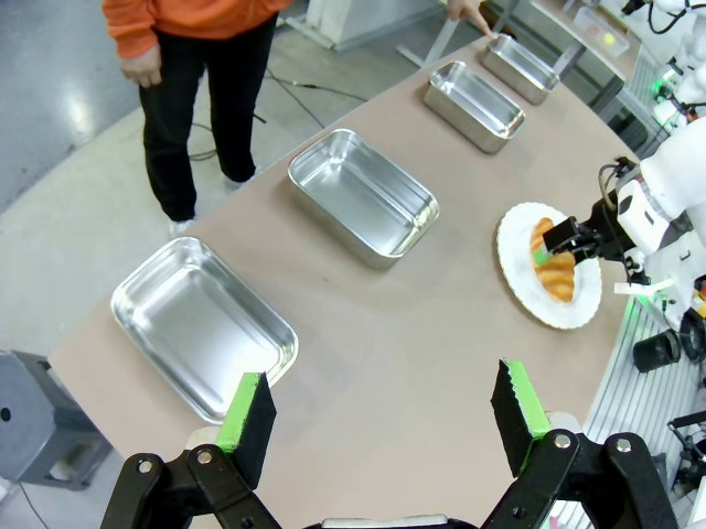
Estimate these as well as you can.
From where the picture was taken, pixel column 92, row 220 is about one thousand three hundred twenty-nine millimetres away.
Behind the table at column 387, row 320, at a greater camera distance, sits pixel column 252, row 90, by five hundred seventy-five millimetres.
The segment joining pixel column 92, row 220 and the table at column 387, row 320 has a length of one thousand three hundred seventy-seven millimetres.
The z-distance from the camera to pixel column 498, row 21 is two thousand two hundred forty-two millimetres.
The z-distance from the camera to pixel column 161, row 171 is one thousand eighty-one millimetres.
